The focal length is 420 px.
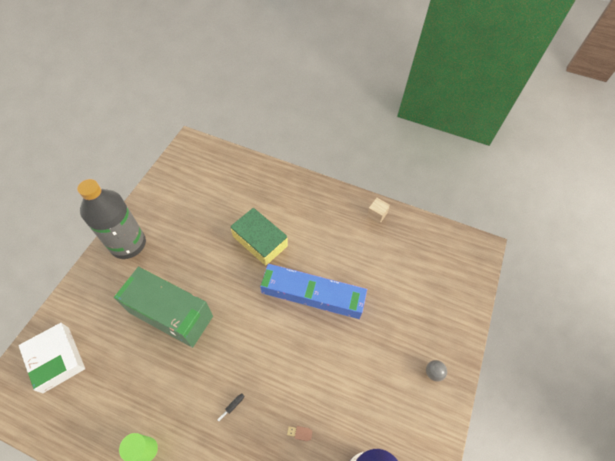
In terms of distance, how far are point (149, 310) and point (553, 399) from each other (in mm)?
1319

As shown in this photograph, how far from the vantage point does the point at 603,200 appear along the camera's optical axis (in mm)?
1756

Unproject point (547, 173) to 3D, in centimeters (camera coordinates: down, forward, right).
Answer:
(-24.9, 182.3, 104.4)

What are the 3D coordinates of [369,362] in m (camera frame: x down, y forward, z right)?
(0.217, 0.690, 0.102)

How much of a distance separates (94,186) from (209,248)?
22.9 centimetres

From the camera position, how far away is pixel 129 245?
2.441ft

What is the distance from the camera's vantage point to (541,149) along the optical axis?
1893 millimetres

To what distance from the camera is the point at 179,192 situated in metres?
0.852

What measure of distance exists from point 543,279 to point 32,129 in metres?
2.218

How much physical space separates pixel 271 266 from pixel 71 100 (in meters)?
1.749

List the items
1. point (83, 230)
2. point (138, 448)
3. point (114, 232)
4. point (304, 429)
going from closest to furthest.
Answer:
point (138, 448) < point (304, 429) < point (114, 232) < point (83, 230)

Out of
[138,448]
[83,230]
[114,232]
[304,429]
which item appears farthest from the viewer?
[83,230]

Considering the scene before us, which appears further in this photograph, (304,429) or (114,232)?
(114,232)

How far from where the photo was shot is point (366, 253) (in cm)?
79.2

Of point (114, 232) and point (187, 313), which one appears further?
point (114, 232)

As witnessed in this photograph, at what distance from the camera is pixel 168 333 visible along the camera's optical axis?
0.684 meters

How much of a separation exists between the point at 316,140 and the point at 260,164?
3.377ft

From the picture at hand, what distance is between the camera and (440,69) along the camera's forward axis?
168.2 cm

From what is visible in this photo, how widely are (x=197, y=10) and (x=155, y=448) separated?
2361 mm

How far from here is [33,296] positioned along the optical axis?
1473mm

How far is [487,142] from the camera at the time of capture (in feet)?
6.163

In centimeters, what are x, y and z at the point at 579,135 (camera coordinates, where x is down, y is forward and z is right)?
(-44.0, 194.3, 125.8)

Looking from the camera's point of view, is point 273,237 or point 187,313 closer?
point 187,313
